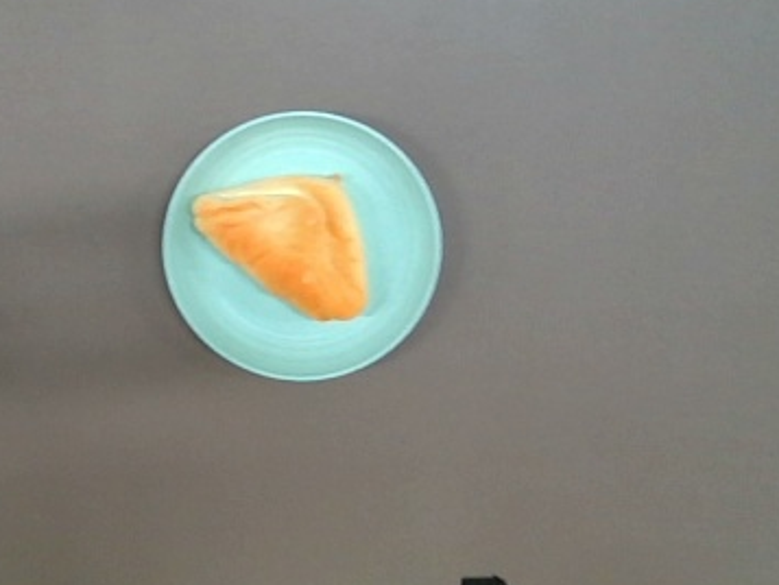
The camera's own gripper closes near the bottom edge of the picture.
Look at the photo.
Query: fingertips to the triangular orange pastry under 800 millimeters? Reply YES or NO.
Result: YES
